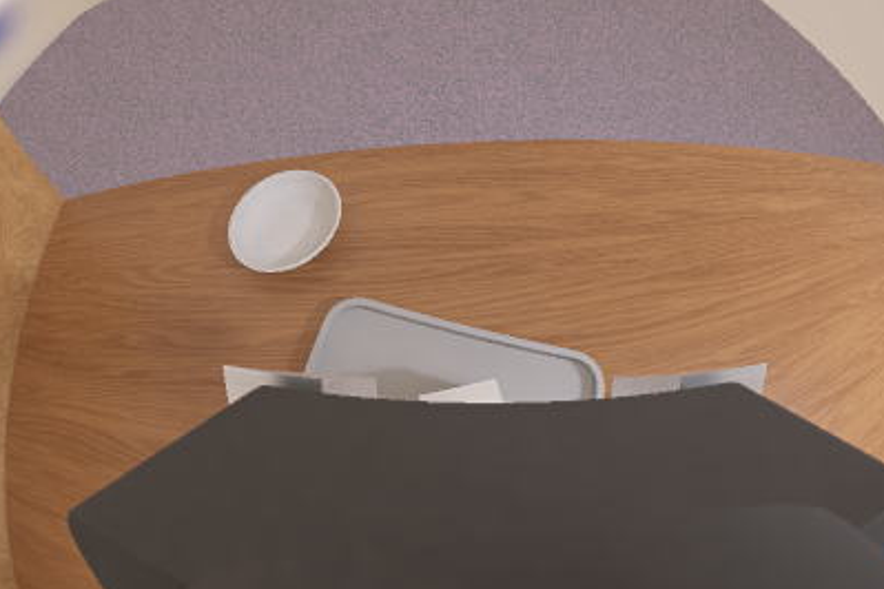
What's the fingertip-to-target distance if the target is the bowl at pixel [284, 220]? 25.9cm, roughly.
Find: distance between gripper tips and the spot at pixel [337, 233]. Distance is 22.7cm.
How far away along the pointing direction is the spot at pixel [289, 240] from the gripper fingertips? Roughly 17.1cm ahead of the tips.
